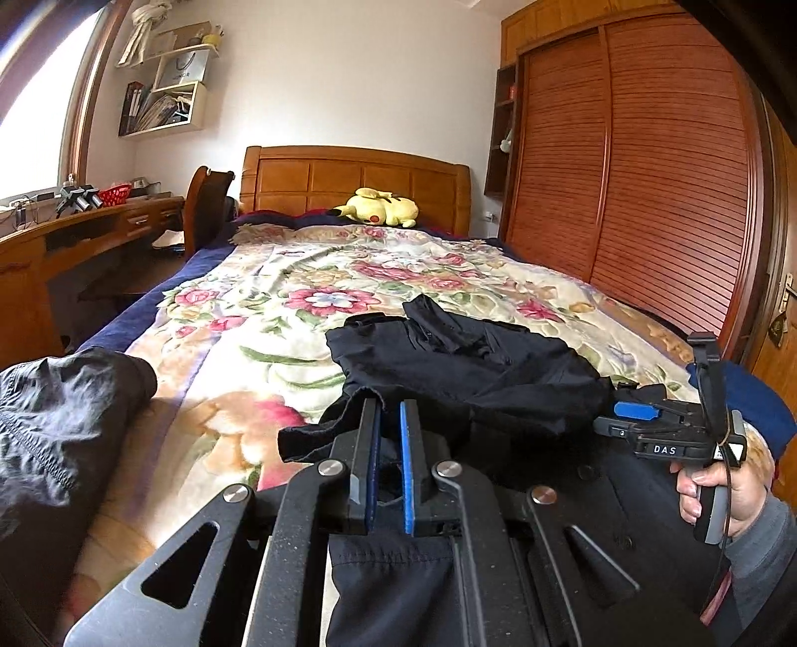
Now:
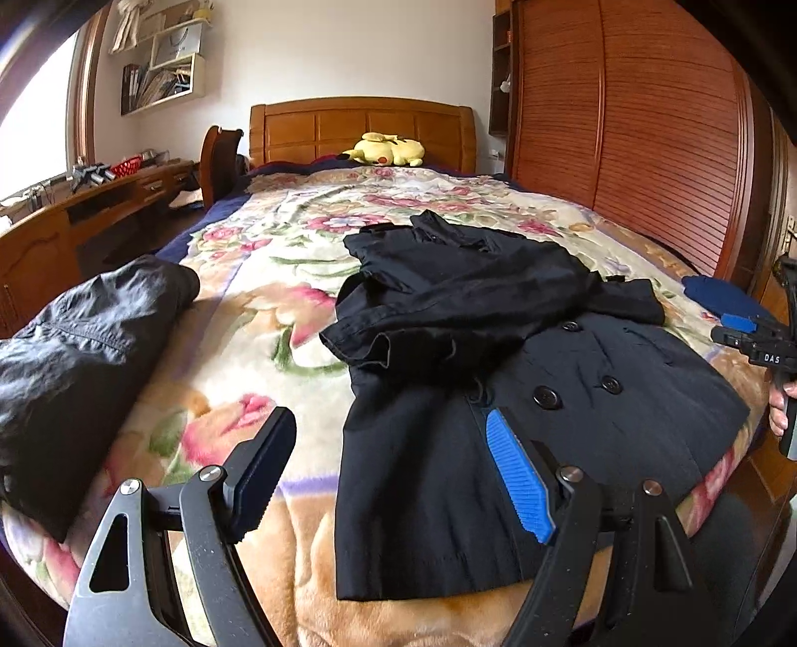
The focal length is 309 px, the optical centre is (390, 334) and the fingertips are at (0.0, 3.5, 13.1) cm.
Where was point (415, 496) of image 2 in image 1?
out of view
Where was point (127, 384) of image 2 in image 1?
[74, 524]
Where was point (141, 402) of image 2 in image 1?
[93, 540]
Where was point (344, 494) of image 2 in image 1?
out of view
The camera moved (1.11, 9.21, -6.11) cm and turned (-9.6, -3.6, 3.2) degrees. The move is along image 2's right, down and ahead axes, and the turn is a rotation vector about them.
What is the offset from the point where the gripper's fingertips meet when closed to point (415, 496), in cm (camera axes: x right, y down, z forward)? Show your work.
In image 1: out of view, so can't triangulate
Estimated depth: about 14.9 cm
Right of the camera: about 1.3 cm
Down from the camera: about 8.7 cm
Offset = (right, down, depth) - fingertips = (1.3, 8.7, 14.9) - (0.0, 3.5, 13.1) = (1.3, 5.2, 1.8) cm
Between the fingers? no
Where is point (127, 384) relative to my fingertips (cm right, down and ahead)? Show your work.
In image 1: (74, 524)
Lens distortion: too large to triangulate
Estimated depth: about 19.6 cm
Right of the camera: about -23.3 cm
Down from the camera: about 4.4 cm
Offset = (right, down, depth) - fingertips = (-23.3, 4.4, 19.6) - (0.0, 3.5, 13.1) = (-23.3, 0.9, 6.5) cm
Between the fingers? no
